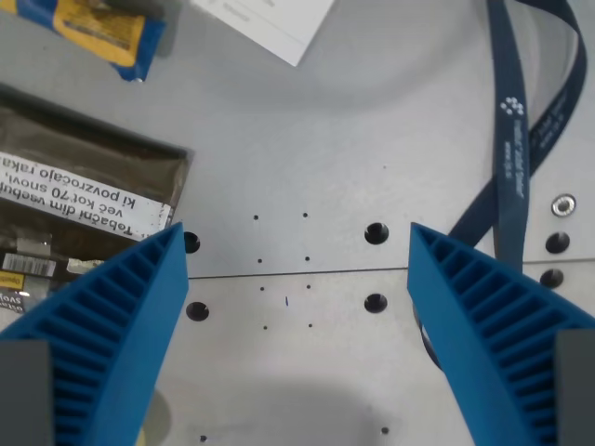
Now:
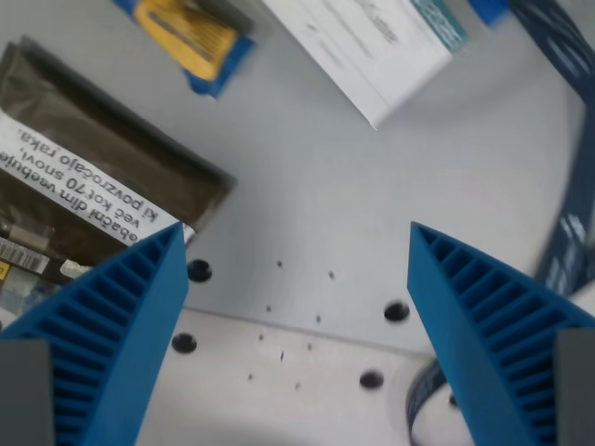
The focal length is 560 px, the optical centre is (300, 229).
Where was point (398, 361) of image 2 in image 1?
[393, 280]
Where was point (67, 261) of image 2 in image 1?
[70, 260]
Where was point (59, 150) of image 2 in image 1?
[37, 165]
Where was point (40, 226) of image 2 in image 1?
[39, 235]
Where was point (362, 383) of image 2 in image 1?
[367, 309]
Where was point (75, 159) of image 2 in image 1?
[52, 170]
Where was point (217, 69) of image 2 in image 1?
[135, 54]
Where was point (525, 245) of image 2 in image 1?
[474, 138]
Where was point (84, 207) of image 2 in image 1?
[73, 211]
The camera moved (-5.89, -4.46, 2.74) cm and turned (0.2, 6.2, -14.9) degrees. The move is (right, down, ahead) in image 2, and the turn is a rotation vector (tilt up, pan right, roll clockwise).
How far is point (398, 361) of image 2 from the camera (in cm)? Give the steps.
Same point in image 1: (393, 280)
Lens distortion: small
Without the rotation = (393, 280) rotated by (-0.2, -6.2, 14.9) degrees = (316, 296)
Parallax in x = 316 − 398 = -82 px
Pixels from centre = 316 − 300 = 16 px
Depth = (focal length × move right − pixels from centre × move ahead) ÷ parallax = (560 × (-5.89) − 16 × 2.74) ÷ (-82) = (-3298.4 − 43.84) ÷ (-82) = -3342.24 ÷ (-82) = 40.8 cm
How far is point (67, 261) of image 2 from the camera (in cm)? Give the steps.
Same point in image 1: (70, 260)
Lens distortion: small
Without the rotation = (70, 260) rotated by (-0.2, -6.2, 14.9) degrees = (-4, 192)
Parallax in x = -4 − 67 = -71 px
Pixels from centre = -4 − 300 = -304 px
Depth = (focal length × move right − pixels from centre × move ahead) ÷ parallax = (560 × (-5.89) − (-304) × 2.74) ÷ (-71) = (-3298.4 − (-832.96)) ÷ (-71) = -2465.44 ÷ (-71) = 34.7 cm
